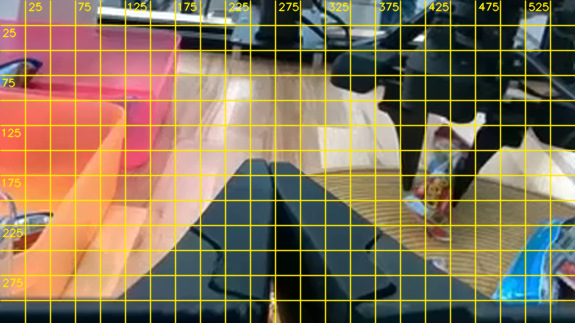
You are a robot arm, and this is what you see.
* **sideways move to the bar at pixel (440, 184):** Right by 15 centimetres.
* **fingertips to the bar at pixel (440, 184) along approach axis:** 26 centimetres.
